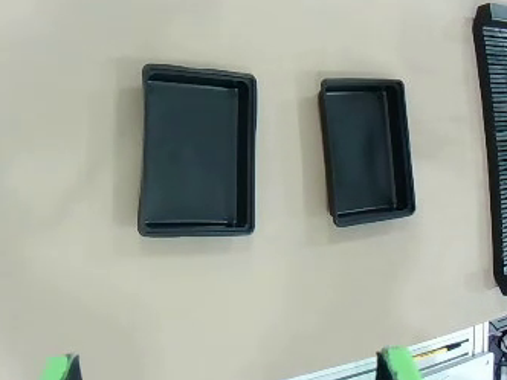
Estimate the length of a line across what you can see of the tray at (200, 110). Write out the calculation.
Real span ~ 13.0 cm
Opposite edges: (143, 150), (253, 151)
Span in pixels = sqrt((253 - 143)**2 + (151 - 150)**2) = 110 px
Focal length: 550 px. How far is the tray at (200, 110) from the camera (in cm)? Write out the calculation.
Depth = focal length * real span / span in pixels = 550 * 13.0 / 110 = 65.0 cm
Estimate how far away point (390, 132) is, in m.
0.751
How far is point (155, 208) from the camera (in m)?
0.624
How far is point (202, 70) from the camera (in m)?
0.617
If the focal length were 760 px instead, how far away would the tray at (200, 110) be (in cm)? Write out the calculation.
Depth = focal length * real span / span in pixels = 760 * 13.0 / 110 = 89.8 cm
